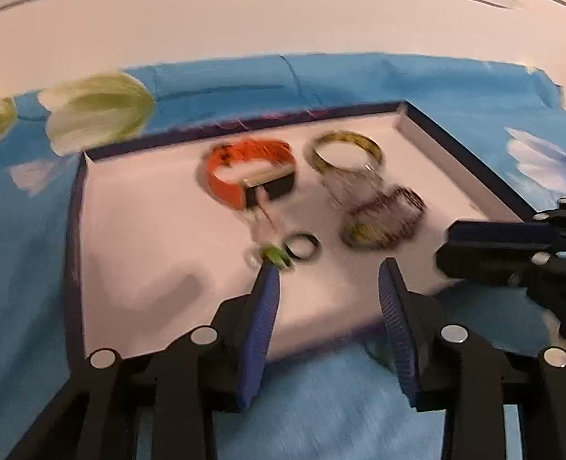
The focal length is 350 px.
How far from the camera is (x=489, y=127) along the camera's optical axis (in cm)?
34.6

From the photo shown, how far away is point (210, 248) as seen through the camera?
8.38 inches

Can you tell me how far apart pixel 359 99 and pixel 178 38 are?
0.213 m

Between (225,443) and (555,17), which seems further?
(555,17)

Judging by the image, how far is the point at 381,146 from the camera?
0.302 meters

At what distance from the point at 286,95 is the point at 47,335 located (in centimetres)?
30.8

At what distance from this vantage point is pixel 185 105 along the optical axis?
0.323 metres

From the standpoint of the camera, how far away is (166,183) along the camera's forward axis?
0.249 meters

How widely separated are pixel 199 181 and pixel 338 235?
4.30 inches

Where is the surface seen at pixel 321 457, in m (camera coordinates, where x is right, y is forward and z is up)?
(0.014, 0.135, -0.106)

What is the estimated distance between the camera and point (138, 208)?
0.228m

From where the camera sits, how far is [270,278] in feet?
0.371

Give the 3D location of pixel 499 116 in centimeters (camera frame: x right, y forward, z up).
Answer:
(28.3, 37.6, 14.4)

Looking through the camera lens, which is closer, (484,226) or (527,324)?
(484,226)

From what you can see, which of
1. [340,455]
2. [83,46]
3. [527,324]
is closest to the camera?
[340,455]

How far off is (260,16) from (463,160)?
24.2 centimetres

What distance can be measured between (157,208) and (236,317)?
0.160 metres

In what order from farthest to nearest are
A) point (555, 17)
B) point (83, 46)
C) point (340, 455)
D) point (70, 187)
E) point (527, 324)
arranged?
point (555, 17) > point (83, 46) > point (70, 187) > point (527, 324) > point (340, 455)

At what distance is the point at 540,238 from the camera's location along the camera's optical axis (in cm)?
12.5

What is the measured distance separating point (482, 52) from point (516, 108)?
10.1 centimetres

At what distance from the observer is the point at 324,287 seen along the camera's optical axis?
0.655 feet

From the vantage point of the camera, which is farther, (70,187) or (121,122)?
(121,122)

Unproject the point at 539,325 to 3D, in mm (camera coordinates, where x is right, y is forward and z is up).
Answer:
(163, 176, -70)
